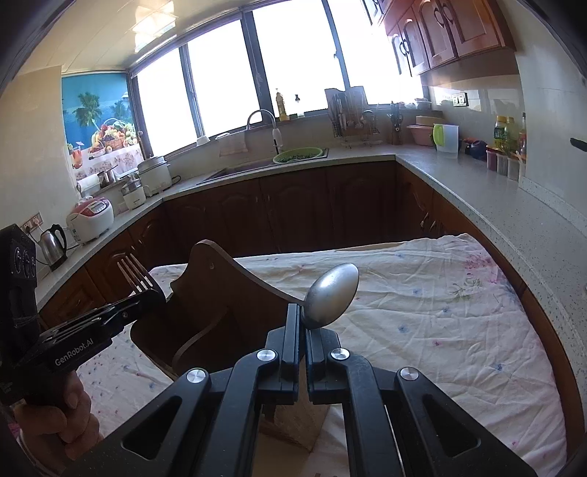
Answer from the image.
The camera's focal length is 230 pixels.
Question: How much distance separates the camera from the fork (millimetres)?
Answer: 162 millimetres

Question: What's the physical length of the metal spoon (millimetres)?
Answer: 38 millimetres

